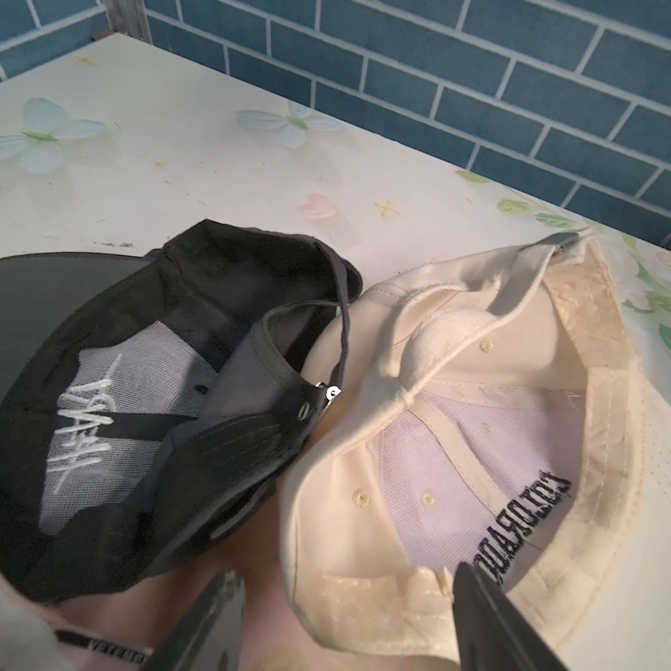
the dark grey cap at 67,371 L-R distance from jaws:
15.3 centimeters to the left.
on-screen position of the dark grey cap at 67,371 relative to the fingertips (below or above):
Above.
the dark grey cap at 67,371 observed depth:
20.5 centimeters.
